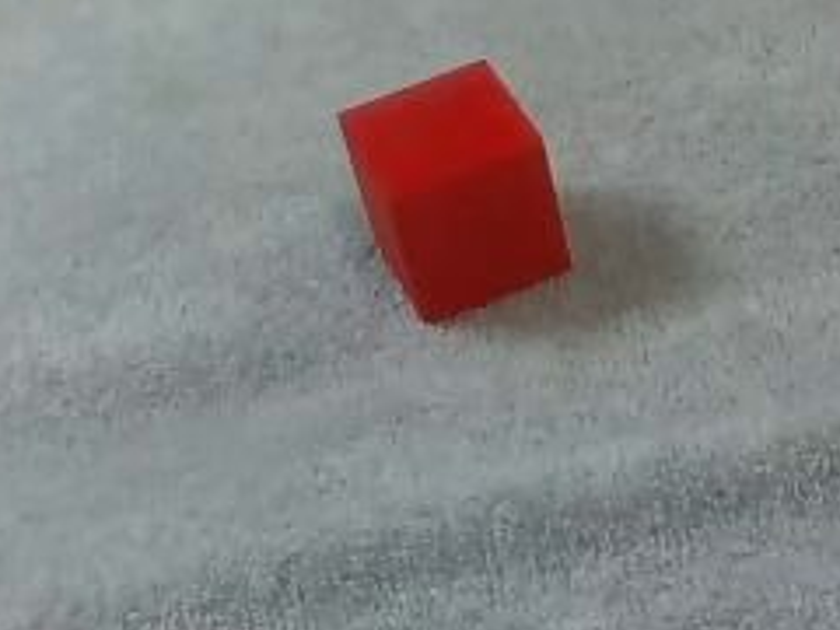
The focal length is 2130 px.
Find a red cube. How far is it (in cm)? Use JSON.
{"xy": [449, 155], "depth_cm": 47.3}
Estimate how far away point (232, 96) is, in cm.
57.2
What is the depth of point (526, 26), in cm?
57.8
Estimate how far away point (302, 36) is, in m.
0.589
